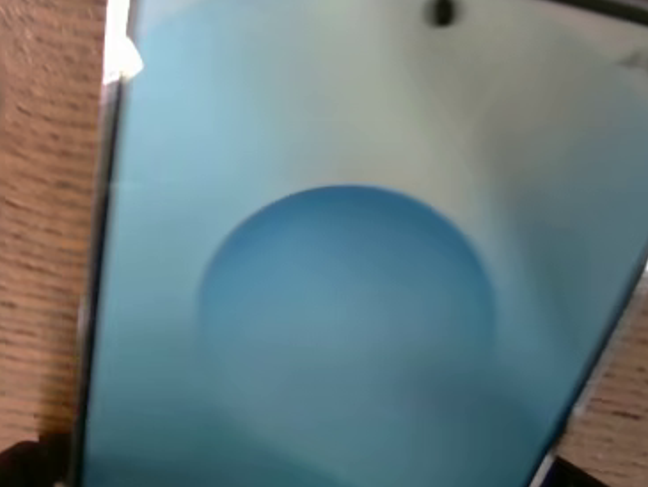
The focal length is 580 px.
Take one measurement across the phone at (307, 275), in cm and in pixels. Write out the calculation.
True size ≈ 7.3 cm
Edges: (96, 258), (628, 303)
Apparent size = √((628 - 96)² + (303 - 258)²) = 534 px
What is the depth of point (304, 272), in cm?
7.5
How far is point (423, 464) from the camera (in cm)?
8.6
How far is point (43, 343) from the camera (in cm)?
9.1
